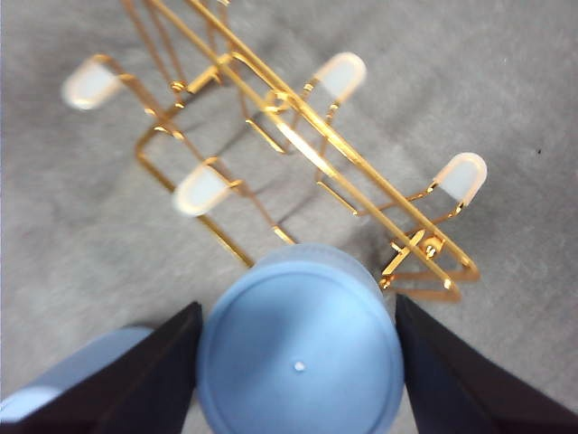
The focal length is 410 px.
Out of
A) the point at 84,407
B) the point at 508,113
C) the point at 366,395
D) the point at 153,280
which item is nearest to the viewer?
the point at 84,407

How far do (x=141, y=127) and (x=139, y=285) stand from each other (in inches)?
5.24

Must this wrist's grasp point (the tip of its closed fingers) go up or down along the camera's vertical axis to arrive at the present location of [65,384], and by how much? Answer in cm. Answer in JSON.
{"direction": "down", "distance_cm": 5.4}

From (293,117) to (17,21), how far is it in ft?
0.867

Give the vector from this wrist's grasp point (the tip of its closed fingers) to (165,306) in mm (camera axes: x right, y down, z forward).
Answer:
(-106, 43, 206)

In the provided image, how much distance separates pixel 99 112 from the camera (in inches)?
13.85

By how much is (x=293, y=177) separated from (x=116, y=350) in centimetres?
18.4

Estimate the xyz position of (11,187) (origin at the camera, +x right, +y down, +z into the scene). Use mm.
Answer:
(-238, -24, 342)

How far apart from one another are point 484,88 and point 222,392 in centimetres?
35.0

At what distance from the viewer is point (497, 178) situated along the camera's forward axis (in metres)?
0.347

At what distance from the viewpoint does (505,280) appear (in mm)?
335

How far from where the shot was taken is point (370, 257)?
337mm

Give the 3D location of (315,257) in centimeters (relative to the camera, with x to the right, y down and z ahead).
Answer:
(0.5, 1.2, 11.5)

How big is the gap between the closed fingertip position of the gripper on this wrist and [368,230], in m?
0.226

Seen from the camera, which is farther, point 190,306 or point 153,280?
point 153,280

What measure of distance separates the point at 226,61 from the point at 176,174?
0.352 ft

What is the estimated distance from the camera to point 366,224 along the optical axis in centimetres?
34.1

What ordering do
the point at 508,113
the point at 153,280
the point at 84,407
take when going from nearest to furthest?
the point at 84,407
the point at 153,280
the point at 508,113

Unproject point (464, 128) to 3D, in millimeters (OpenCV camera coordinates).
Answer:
(145, -75, 353)

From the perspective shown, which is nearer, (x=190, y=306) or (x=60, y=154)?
(x=190, y=306)

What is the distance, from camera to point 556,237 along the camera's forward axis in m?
0.341

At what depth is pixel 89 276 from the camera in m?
0.332

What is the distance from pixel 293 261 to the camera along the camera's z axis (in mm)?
107

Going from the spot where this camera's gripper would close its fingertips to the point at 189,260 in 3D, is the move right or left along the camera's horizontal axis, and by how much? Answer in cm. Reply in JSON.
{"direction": "left", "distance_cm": 8.9}

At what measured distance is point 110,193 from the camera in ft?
1.121

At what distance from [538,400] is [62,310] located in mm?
347

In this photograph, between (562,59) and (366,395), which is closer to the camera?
(366,395)
